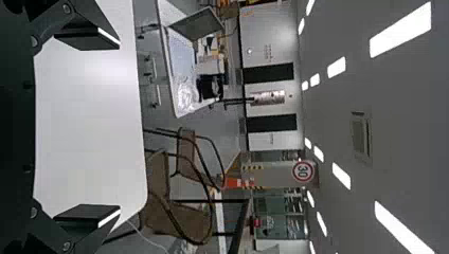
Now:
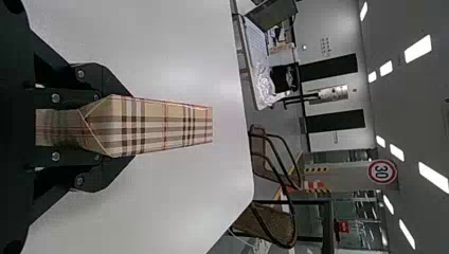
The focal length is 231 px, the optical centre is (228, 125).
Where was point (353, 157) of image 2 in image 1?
[286, 156]
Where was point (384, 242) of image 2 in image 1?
[306, 232]
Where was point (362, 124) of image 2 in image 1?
[294, 127]
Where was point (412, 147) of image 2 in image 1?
[330, 150]
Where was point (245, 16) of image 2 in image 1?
[168, 27]
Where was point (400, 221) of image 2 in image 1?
[318, 213]
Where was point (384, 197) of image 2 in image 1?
[308, 193]
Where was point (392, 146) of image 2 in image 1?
[316, 148]
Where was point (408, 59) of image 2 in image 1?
[329, 75]
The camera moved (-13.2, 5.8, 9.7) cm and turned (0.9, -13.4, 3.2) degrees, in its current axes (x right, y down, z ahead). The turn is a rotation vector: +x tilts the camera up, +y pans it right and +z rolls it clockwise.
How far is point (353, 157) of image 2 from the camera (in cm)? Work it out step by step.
Match in image 1: (286, 156)
Lens distortion: small
With the camera's turn undone = (286, 156) rotated by (-0.9, 13.4, -3.2) degrees = (350, 158)
Disparity in x = 350 - 353 = -3 px, too small to triangulate
Depth ≈ 944.1 cm
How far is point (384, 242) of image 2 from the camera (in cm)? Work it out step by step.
Match in image 1: (306, 232)
Lens distortion: small
With the camera's turn undone = (306, 232) rotated by (-0.9, 13.4, -3.2) degrees = (381, 243)
Disparity in x = 381 - 384 = -3 px, too small to triangulate
Depth ≈ 904.9 cm
